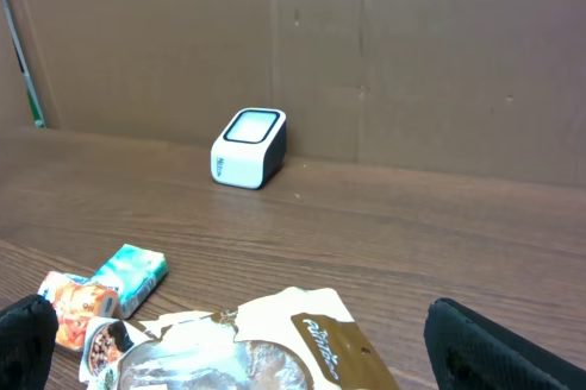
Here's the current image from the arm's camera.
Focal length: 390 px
**In which direction and by how much should the end effector translate sideways to align with the green packet?**
The sideways correction needed to align the end effector with the green packet is 0.108 metres left.

**remaining TCP advance to the green packet?**
Depth-wise, along the approach, the green packet lies in front of the fingers by 0.232 metres.

